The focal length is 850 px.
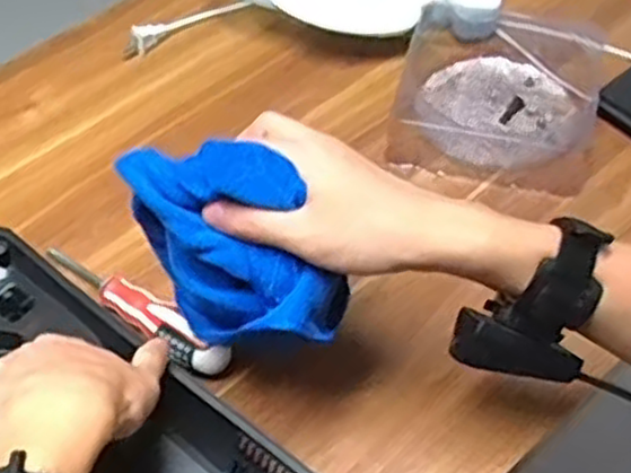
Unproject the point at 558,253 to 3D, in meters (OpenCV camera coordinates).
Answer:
(0.126, 0.009, 0.440)

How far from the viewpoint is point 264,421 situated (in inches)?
22.76

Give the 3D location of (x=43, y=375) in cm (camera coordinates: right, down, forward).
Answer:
(-13.6, 6.9, 42.0)

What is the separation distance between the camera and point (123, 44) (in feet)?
2.73

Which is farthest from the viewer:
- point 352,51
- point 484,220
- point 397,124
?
point 352,51

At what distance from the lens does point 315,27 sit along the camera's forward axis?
2.606 feet

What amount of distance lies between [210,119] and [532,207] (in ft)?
0.99

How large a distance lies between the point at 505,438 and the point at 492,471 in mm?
24

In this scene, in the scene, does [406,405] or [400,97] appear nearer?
[406,405]

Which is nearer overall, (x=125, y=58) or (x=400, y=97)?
(x=400, y=97)

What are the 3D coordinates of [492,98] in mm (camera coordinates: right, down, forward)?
(164, -128, 792)

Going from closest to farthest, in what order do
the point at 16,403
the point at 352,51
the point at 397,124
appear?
the point at 16,403 < the point at 397,124 < the point at 352,51

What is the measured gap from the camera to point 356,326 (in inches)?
23.83

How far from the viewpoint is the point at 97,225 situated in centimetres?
68.7

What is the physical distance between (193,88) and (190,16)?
0.308ft

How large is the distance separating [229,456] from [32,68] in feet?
1.50

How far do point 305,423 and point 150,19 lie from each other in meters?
0.47

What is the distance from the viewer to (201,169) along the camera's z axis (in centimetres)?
45.0

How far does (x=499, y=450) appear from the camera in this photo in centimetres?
56.4

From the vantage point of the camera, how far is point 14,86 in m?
0.79

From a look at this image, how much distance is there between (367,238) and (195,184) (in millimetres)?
96

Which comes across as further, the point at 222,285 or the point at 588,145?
the point at 588,145

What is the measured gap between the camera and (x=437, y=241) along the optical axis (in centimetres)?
43.9
